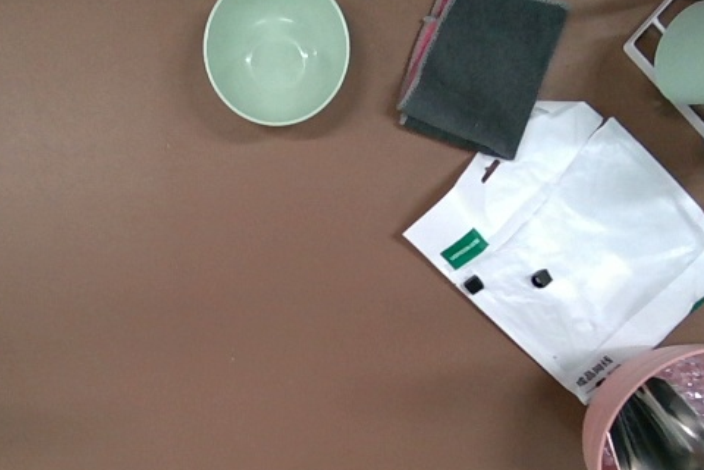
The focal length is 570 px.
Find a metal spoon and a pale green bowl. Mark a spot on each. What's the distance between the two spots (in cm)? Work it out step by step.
Metal spoon: at (673, 464), depth ≈ 53.5 cm
Pale green bowl: at (276, 47), depth ≈ 50.5 cm
Offset across the image ≈ 53.6 cm
Depth offset = 53.5 - 50.5 = 3.0 cm
Straight-line distance = sqrt(offset across the image^2 + depth offset^2) = sqrt(53.6^2 + 3.0^2) = 53.7 cm
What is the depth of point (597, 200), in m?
0.54
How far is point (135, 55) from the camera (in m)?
0.52
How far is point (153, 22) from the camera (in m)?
0.51
